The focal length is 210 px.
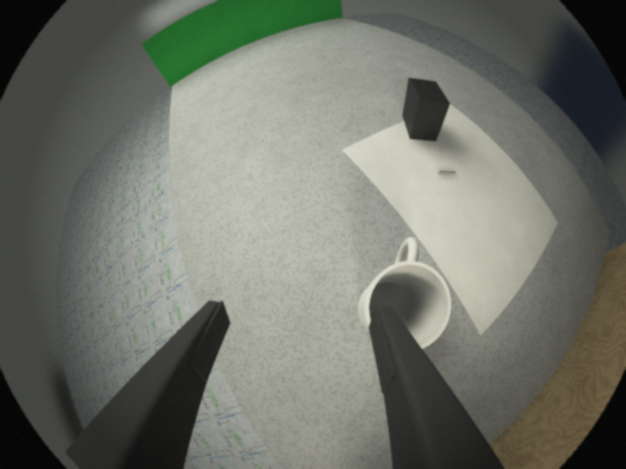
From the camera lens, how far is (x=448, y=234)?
0.266m

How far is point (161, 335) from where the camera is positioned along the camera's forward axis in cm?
106.3

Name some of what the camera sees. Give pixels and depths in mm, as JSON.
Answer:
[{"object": "box", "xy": [424, 109], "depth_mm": 266}, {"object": "mug", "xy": [411, 299], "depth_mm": 239}]

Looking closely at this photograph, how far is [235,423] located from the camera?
0.812 metres

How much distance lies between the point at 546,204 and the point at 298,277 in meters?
0.520

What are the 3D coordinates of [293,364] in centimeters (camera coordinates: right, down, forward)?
(-2.5, 17.1, 24.0)

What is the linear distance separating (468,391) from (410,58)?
845 mm

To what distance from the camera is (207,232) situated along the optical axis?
332 mm

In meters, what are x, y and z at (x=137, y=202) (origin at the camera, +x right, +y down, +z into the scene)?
(-1.725, -0.312, 1.558)

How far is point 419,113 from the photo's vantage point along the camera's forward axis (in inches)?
10.89

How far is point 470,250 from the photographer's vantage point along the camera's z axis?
251 mm

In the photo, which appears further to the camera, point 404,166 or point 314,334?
point 404,166

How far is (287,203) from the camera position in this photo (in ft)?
1.067

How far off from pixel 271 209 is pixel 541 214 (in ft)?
1.714

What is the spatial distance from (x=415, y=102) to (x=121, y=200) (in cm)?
268.4

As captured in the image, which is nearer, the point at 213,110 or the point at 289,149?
the point at 289,149

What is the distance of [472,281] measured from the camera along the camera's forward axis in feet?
0.774

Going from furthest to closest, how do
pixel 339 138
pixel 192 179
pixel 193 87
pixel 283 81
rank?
pixel 193 87, pixel 283 81, pixel 192 179, pixel 339 138
